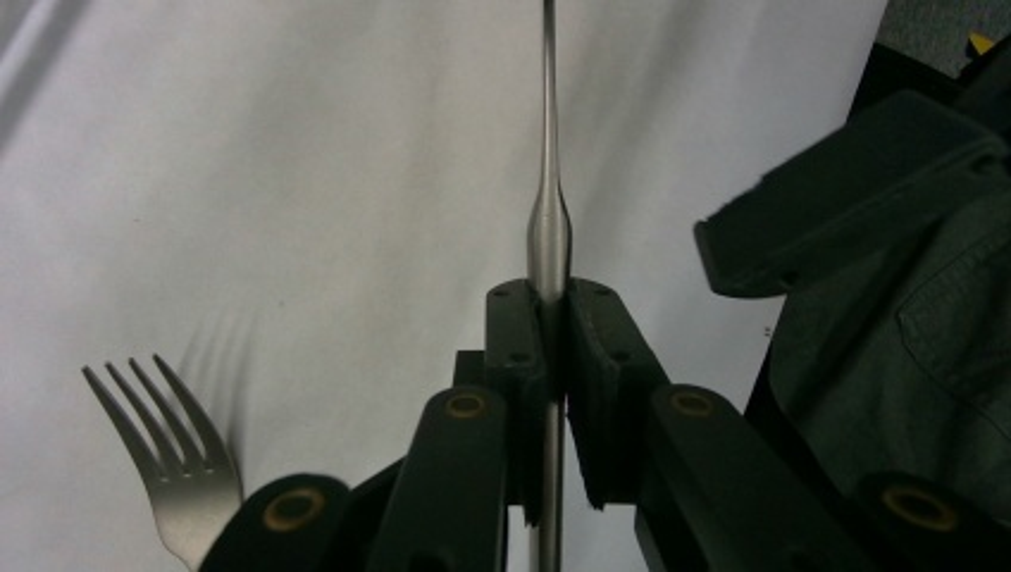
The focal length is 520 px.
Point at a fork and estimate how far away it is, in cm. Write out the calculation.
Pixel: (191, 482)
Edge pixels: (139, 468), (216, 432)
Size in pixels = √((216 − 139)² + (468 − 432)²) = 85 px
Actual size ≈ 2.3 cm
Distance from the camera = focal length × actual size ÷ size in pixels = 520 × 2.3 ÷ 85 = 14.1 cm
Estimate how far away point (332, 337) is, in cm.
15.2
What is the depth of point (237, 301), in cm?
15.0
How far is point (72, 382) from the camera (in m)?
0.143
